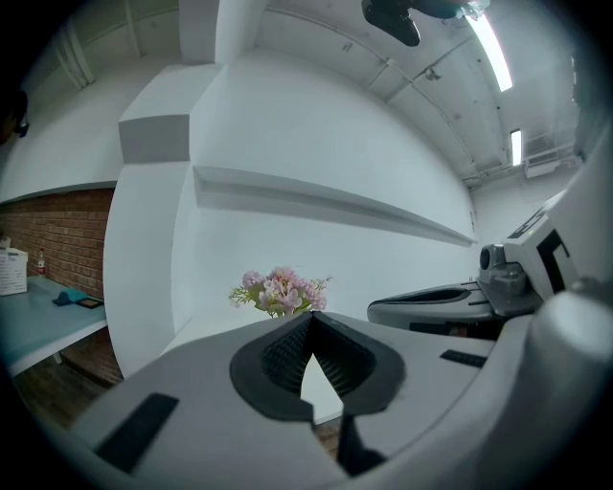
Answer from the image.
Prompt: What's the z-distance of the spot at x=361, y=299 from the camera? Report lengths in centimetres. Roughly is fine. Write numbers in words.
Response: ninety-four centimetres

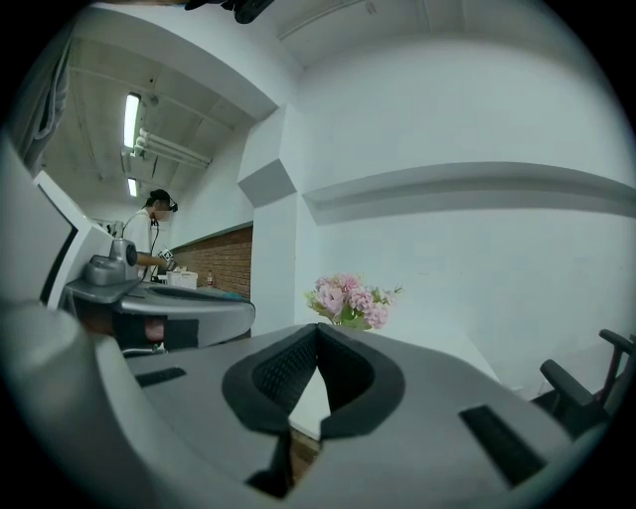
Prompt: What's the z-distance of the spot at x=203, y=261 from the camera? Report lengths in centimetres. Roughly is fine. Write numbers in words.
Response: one hundred ninety-one centimetres

